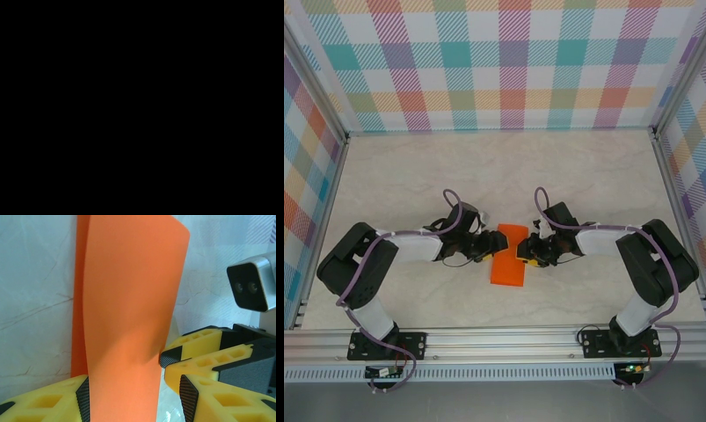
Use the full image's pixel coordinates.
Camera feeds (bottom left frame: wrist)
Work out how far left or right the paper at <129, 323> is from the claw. Left 0.5 cm
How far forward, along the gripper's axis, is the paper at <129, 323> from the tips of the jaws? 3.6 cm
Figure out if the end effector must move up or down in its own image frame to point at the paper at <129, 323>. Up
